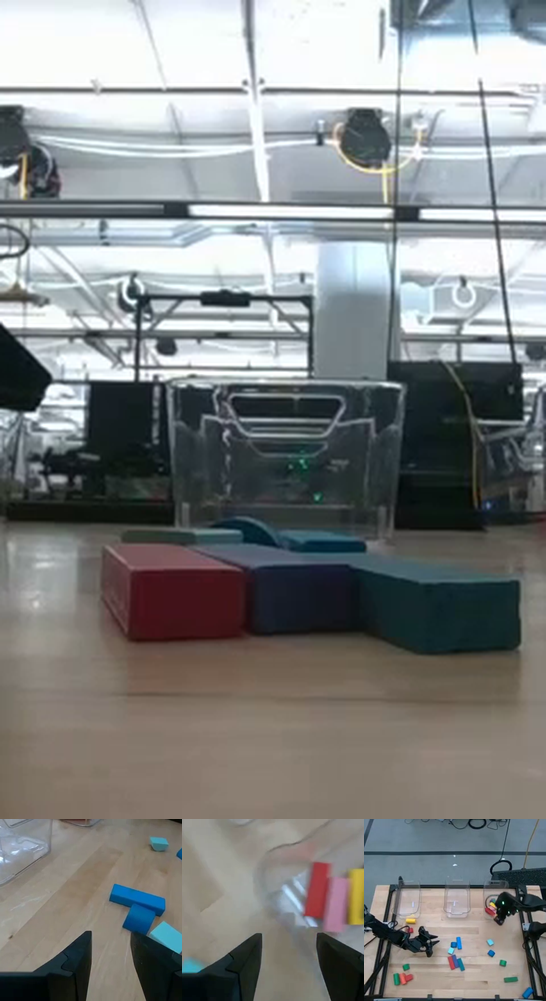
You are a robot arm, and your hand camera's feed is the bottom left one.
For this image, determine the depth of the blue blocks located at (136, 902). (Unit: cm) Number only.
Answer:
21.9
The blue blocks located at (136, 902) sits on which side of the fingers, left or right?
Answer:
right
